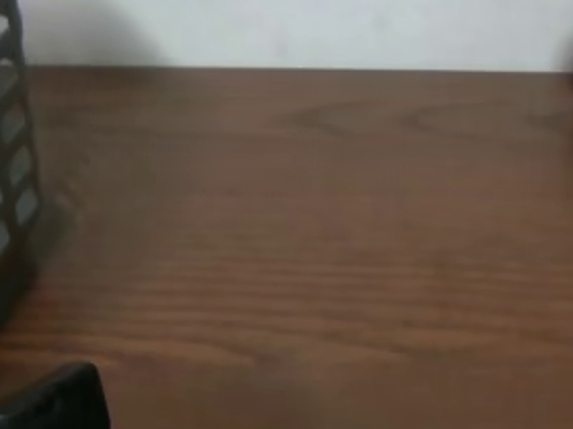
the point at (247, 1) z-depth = 58.7 cm.
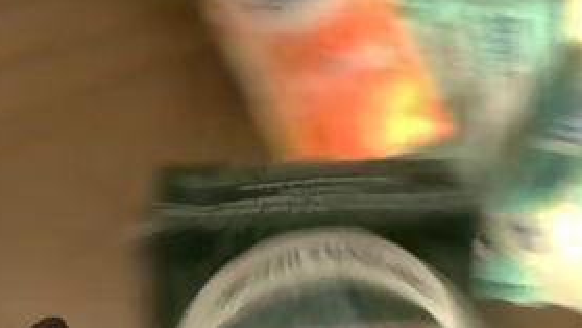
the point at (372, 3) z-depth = 22.4 cm.
